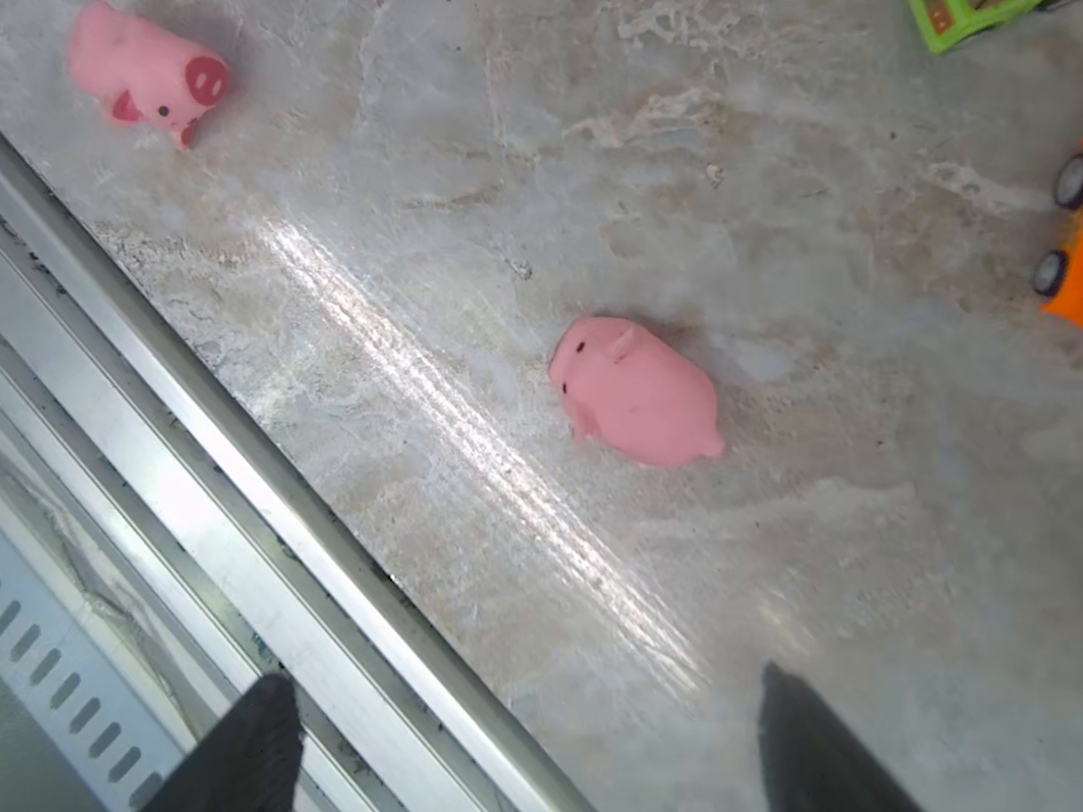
| pink pig pixel | (635, 394) |
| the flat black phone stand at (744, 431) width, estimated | no flat black phone stand in this image |
